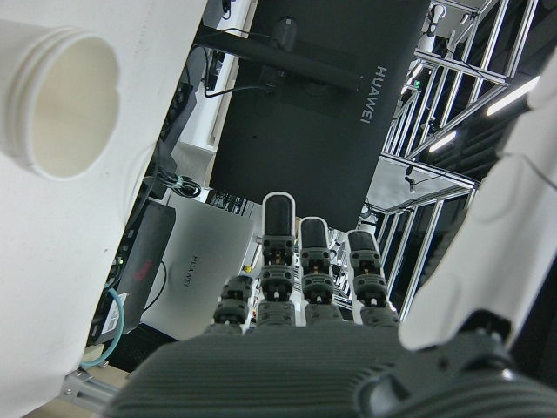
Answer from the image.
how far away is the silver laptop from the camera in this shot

92.7 centimeters

